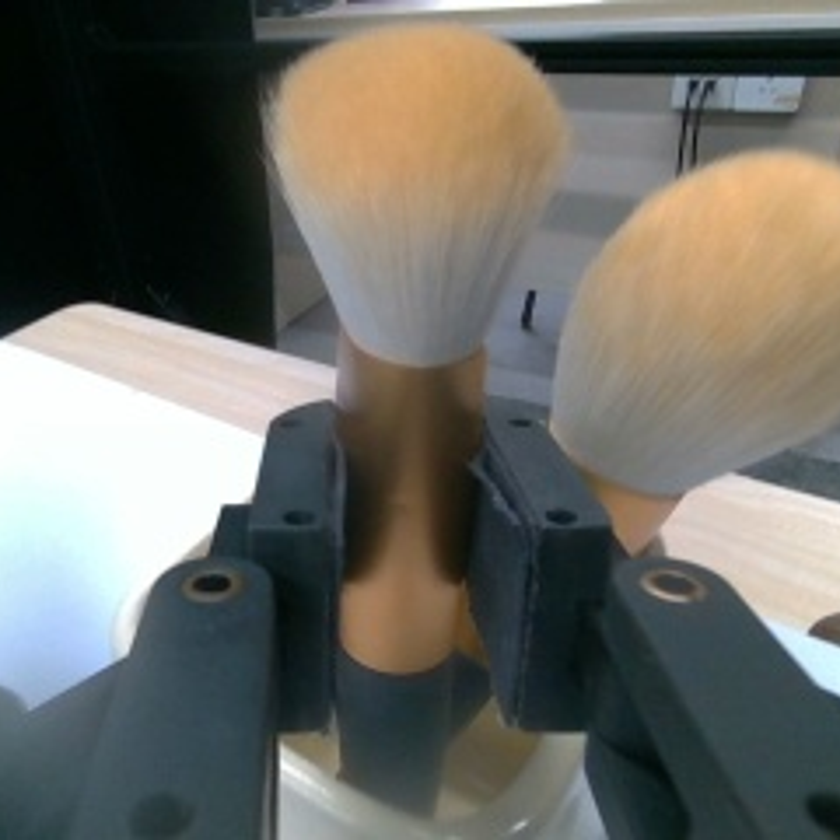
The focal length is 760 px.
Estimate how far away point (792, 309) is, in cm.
9.6
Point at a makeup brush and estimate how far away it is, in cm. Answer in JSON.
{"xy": [736, 316], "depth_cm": 9.7}
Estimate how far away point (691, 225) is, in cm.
10.3
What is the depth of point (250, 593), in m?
0.069
